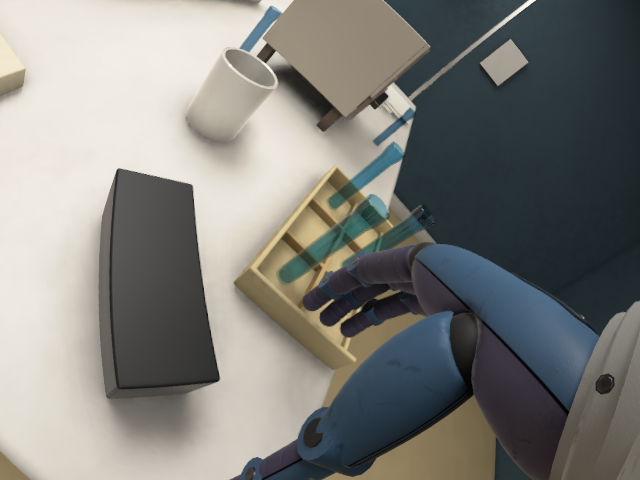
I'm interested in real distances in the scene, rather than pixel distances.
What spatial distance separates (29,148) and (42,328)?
143 millimetres

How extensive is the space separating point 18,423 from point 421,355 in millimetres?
201

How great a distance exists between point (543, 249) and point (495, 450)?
1690 mm

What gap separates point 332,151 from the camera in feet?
1.70

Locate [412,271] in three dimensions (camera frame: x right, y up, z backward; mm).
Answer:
(37, -12, -124)

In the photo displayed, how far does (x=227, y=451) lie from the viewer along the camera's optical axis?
0.18 m

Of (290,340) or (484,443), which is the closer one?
(290,340)

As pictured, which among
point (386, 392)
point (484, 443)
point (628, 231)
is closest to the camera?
point (386, 392)

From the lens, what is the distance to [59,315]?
148mm

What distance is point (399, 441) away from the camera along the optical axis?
81 mm

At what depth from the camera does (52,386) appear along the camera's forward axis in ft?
0.41

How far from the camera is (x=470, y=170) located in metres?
2.23

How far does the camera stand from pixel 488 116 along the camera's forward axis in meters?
1.98

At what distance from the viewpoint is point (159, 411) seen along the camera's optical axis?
16.3cm

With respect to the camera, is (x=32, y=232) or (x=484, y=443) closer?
(x=32, y=232)

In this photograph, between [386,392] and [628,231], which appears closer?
[386,392]

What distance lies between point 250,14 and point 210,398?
0.82 metres

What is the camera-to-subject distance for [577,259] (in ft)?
7.34

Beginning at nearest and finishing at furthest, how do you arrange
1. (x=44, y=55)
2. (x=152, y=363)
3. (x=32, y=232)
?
1. (x=152, y=363)
2. (x=32, y=232)
3. (x=44, y=55)

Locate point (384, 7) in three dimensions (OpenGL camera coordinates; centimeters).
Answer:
(9.5, 34.2, -38.5)

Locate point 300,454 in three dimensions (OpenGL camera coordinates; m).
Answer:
(-0.006, -0.071, -0.091)

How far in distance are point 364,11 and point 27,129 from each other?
45.2 cm

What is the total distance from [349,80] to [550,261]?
277.0 centimetres
